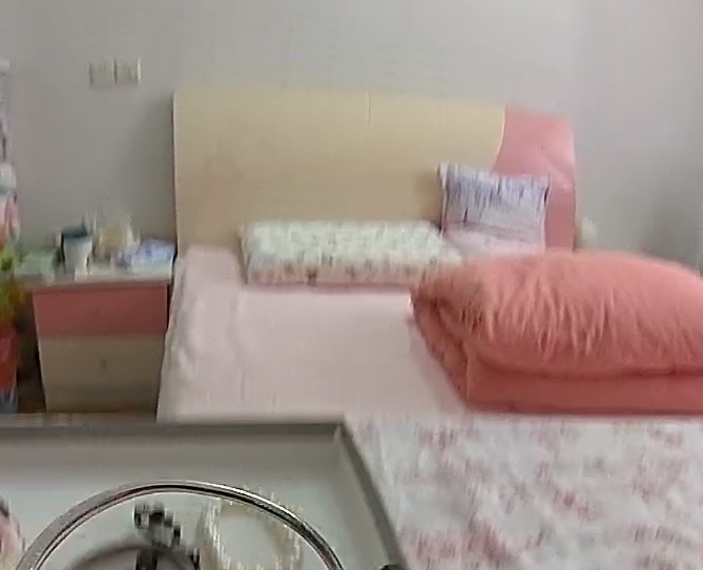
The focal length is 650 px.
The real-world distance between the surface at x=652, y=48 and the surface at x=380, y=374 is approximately 2.11 m.
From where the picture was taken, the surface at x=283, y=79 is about 2.22 m away.
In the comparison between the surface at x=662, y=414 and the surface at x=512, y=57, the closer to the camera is the surface at x=662, y=414.
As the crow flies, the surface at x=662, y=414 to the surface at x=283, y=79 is 1.63 m.
